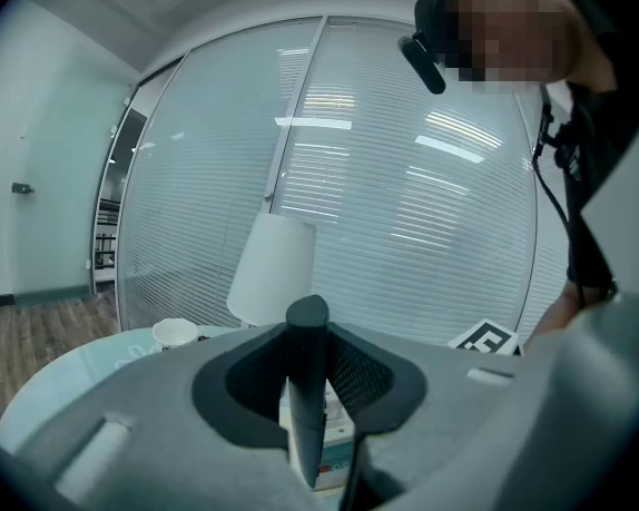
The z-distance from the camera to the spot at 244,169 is 540 millimetres.
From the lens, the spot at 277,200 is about 535 millimetres away.
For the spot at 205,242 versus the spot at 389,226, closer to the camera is the spot at 389,226.
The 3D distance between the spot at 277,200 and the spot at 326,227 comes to 190 millimetres.
